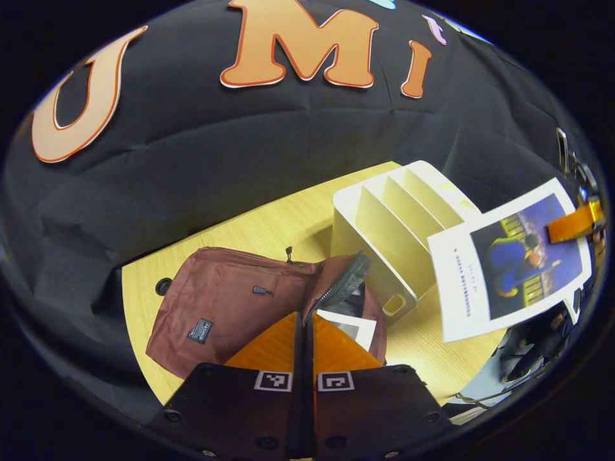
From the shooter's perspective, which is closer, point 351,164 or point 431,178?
point 431,178

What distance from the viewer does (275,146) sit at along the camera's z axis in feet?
1.45

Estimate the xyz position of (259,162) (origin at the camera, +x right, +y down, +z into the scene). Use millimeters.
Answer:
(-112, -184, 456)

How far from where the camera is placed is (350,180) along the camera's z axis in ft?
2.38

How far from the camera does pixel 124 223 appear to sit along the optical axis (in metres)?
0.33

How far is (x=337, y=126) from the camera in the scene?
0.49 m

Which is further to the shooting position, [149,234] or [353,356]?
[149,234]

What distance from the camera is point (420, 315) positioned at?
14.31 inches

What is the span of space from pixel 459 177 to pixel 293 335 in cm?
134.2

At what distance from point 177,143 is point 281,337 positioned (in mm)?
394

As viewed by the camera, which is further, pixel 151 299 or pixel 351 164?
pixel 351 164

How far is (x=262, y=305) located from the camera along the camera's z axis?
0.34m

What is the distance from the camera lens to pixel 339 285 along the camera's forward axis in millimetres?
163

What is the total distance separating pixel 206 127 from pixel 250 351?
401mm

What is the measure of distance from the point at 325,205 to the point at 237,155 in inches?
12.65

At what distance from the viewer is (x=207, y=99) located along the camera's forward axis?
261 mm

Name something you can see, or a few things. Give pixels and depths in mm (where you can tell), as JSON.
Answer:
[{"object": "maroon schoolbag", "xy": [223, 307], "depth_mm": 325}, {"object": "white-edged book", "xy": [355, 326]}]

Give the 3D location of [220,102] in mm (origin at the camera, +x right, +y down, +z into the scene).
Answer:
(-155, -269, 279)
